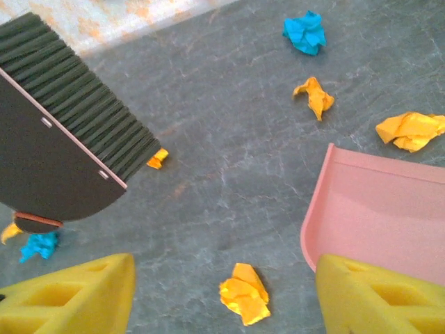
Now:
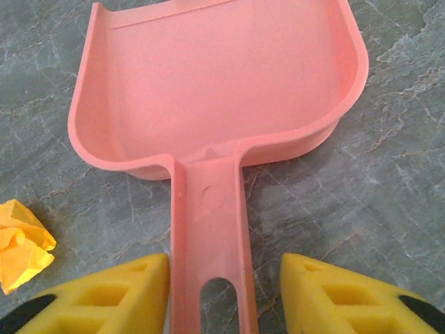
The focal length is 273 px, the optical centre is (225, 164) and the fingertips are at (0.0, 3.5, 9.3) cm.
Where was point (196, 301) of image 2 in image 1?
out of view
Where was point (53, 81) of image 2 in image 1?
[277, 187]
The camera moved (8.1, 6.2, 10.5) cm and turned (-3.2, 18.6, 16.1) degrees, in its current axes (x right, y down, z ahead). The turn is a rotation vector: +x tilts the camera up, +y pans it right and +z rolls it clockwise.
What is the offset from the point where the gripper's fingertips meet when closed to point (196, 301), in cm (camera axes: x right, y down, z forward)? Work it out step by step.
In image 1: out of view, so can't triangulate
Depth: about 8.8 cm
Right of the camera = (x - centre x) * depth / focal length = (196 - 225) * 8.8 / 273 = -0.9 cm
Down from the camera = (y - centre y) * depth / focal length = (301 - 164) * 8.8 / 273 = 4.4 cm
Offset = (right, down, depth) - fingertips = (-0.9, 4.4, 8.8) - (0.0, 3.5, 9.3) = (-0.9, 0.9, -0.5) cm
Would the fingertips close on that exact spot? yes
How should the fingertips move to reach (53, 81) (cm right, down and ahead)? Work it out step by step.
In image 1: (277, 187)
Lens distortion: small
Without the rotation = (277, 187) rotated by (3.2, -18.6, -16.1) degrees = (191, 169)
Disparity in x = 191 - 53 = 138 px
Pixels from centre = 191 - 225 = -34 px
Depth = (focal length * move right - pixels from centre * move ahead) / disparity = (273 * 8.1 - (-34) * 10.5) / 138 = (2211.3 - (-357)) / 138 = 2568.3 / 138 = 18.6 cm
Right of the camera: about -11.9 cm
Down from the camera: about -5.8 cm
Offset = (right, down, depth) - fingertips = (-11.9, -5.8, 18.6) - (0.0, 3.5, 9.3) = (-11.9, -9.3, 9.3) cm
Would the fingertips close on that exact spot? no
